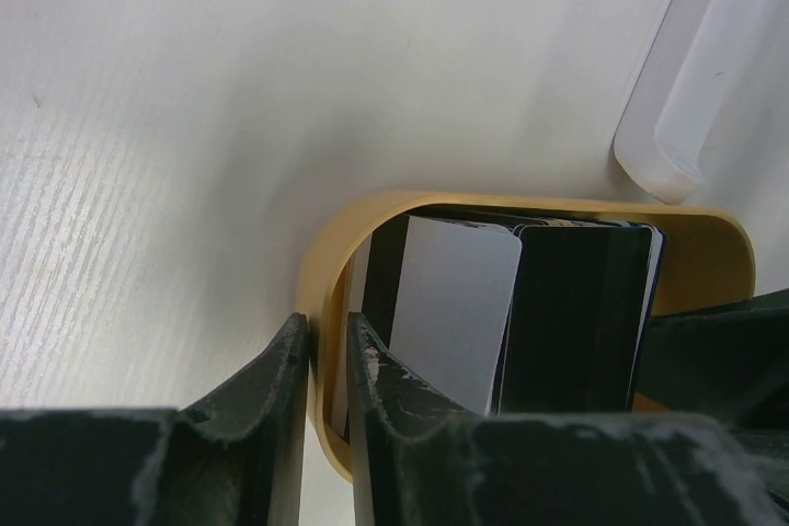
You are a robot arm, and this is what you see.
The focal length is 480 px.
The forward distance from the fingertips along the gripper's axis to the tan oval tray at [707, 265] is 5.1 centimetres.
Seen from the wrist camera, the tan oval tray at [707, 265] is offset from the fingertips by 16.9 centimetres right.
